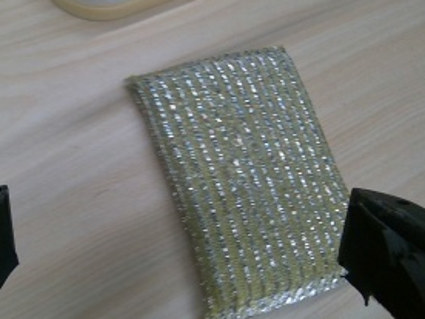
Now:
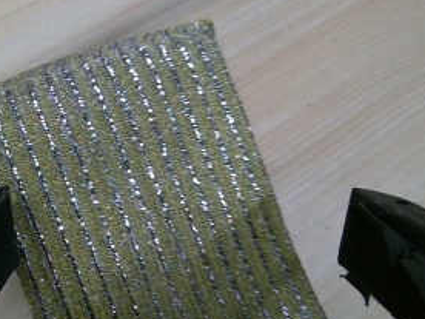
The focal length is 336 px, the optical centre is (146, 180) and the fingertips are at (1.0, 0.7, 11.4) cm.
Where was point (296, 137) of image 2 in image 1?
[338, 123]
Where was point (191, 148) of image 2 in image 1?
[281, 117]
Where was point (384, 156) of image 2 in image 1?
[396, 140]
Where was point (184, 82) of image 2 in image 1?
[274, 78]
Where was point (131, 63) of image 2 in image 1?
[242, 65]
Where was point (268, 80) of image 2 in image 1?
[318, 87]
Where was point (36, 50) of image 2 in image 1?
[174, 55]
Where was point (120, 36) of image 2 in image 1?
[228, 51]
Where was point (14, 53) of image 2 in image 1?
[162, 55]
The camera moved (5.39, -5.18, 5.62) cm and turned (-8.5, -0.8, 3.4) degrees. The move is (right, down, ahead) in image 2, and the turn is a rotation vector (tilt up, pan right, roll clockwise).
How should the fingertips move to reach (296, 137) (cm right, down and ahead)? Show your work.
Match in image 1: (338, 123)
Lens distortion: small
With the camera's turn undone = (338, 123) rotated by (8.5, 0.8, -3.4) degrees = (347, 57)
Shift in y = 57 - 137 = -80 px
Pixels from centre = 57 - 180 = -123 px
Depth = (focal length * move down - pixels from centre * move ahead) / shift = (336 * (-5.18) - (-123) * 5.62) / (-80) = (-1740.48 - (-691.26)) / (-80) = -1049.22 / (-80) = 13.1 cm
Right of the camera = (x - centre x) * depth / focal length = (296 - 146) * 13.1 / 336 = 5.8 cm
Down from the camera = (y - centre y) * depth / focal length = (137 - 180) * 13.1 / 336 = -1.7 cm
Offset = (right, down, depth) - fingertips = (5.8, -1.7, 13.1) - (1.0, 0.7, 11.4) = (4.8, -2.4, 1.7) cm
Between the fingers? no
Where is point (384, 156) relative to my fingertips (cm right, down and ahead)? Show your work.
Match in image 1: (396, 140)
Lens distortion: small
With the camera's turn undone = (396, 140) rotated by (8.5, 0.8, -3.4) degrees = (407, 72)
Shift in y = 72 - 156 = -84 px
Pixels from centre = 72 - 180 = -108 px
Depth = (focal length * move down - pixels from centre * move ahead) / shift = (336 * (-5.18) - (-108) * 5.62) / (-84) = (-1740.48 - (-606.96)) / (-84) = -1133.52 / (-84) = 13.5 cm
Right of the camera = (x - centre x) * depth / focal length = (384 - 146) * 13.5 / 336 = 9.6 cm
Down from the camera = (y - centre y) * depth / focal length = (156 - 180) * 13.5 / 336 = -1.0 cm
Offset = (right, down, depth) - fingertips = (9.6, -1.0, 13.5) - (1.0, 0.7, 11.4) = (8.6, -1.7, 2.1) cm
Between the fingers? no
